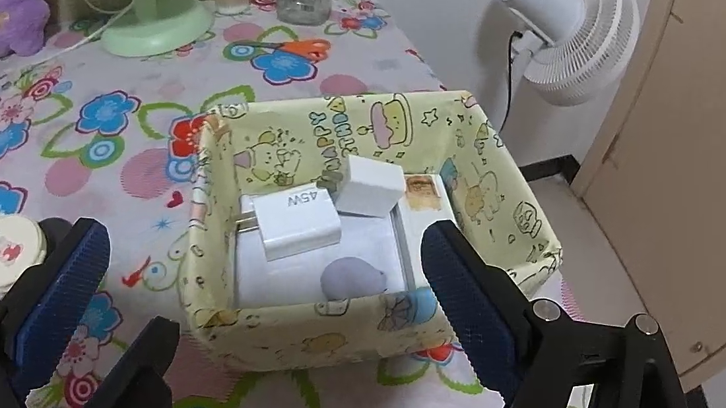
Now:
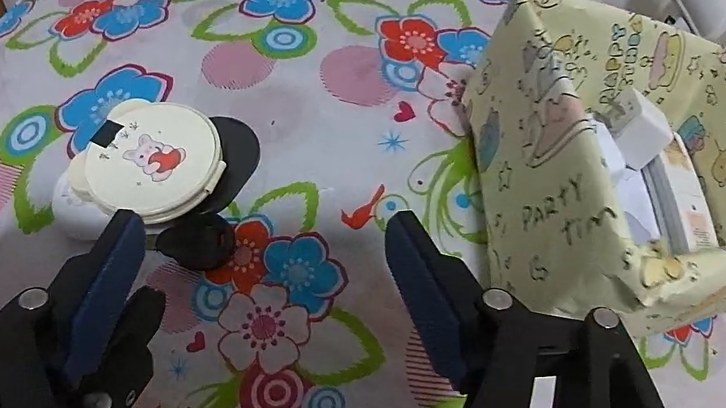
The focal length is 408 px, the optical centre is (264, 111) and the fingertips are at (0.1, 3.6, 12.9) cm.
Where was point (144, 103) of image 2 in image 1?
[2, 215]
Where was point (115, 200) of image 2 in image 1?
out of view
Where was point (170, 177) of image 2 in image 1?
[14, 263]
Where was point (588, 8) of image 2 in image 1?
[278, 108]
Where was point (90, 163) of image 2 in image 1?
out of view
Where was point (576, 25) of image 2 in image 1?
[270, 123]
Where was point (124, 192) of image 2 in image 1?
out of view
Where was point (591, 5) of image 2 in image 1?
[284, 104]
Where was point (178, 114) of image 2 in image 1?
[20, 222]
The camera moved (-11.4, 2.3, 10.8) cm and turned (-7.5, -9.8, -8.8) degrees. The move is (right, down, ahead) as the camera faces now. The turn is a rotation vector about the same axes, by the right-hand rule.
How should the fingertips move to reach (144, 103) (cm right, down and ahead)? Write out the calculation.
In image 1: (2, 215)
Lens distortion: too large to triangulate
Depth by eye ≈ 22.6 cm
Right of the camera ≈ -6.8 cm
Down from the camera ≈ -0.4 cm
From the fingertips = (right, down, depth) - fingertips = (-6.8, -0.4, 22.6) - (0.1, 3.6, 12.9) = (-6.9, -4.0, 9.7) cm
Between the fingers? no
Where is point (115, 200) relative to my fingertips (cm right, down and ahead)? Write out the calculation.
In image 1: out of view, so can't triangulate
Depth by eye ≈ 17.9 cm
Right of the camera ≈ -7.0 cm
Down from the camera ≈ 4.2 cm
From the fingertips = (right, down, depth) - fingertips = (-7.0, 4.2, 17.9) - (0.1, 3.6, 12.9) = (-7.1, 0.6, 5.0) cm
Between the fingers? no
